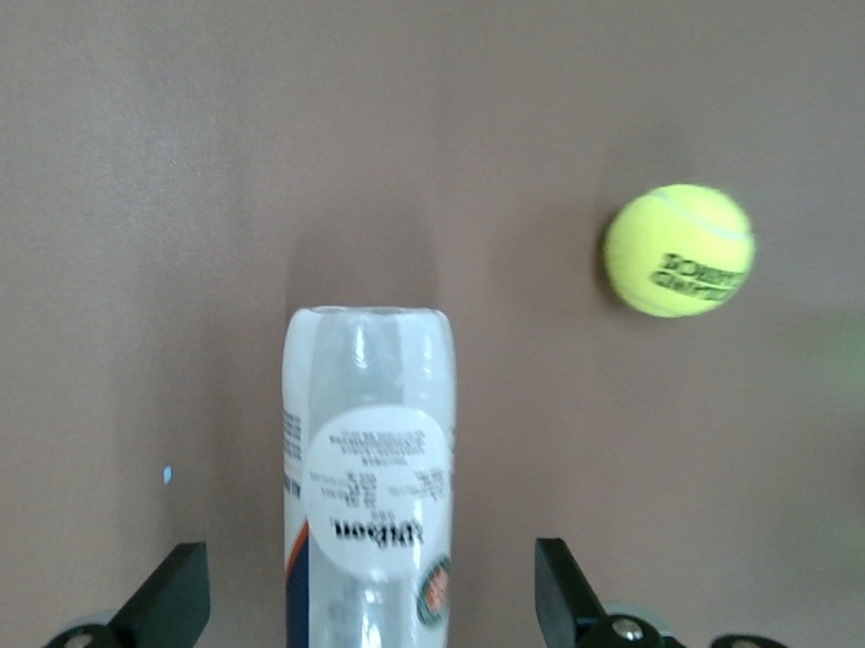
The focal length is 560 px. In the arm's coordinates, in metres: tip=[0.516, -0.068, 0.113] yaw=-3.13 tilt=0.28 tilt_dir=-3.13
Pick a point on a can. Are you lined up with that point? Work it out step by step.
Can: at (365, 503)
Spot straight below the gripper: (341, 487)
Gap right in the picture ~ 0.009 m
Gap up in the picture ~ -0.007 m
Picture right, in the arm's axes = (cos(yaw), sin(yaw)) = (cos(-3.13), sin(-3.13)) = (-1.000, -0.012)
Picture up, in the arm's axes = (-sin(yaw), cos(yaw)) = (0.012, -1.000)
Move = gap right * picture right + gap up * picture up = 0.009 * (-1.000, -0.012) + (-0.007) * (0.012, -1.000) = (-0.009, 0.007) m
Goal = tip + move = (0.516, -0.068) + (-0.009, 0.007) = (0.507, -0.061) m
Length of the move = sqrt((-0.009)**2 + 0.007**2) = 0.011 m
Lined up (within 0.02 m)? 0.011 < 0.02, so yes
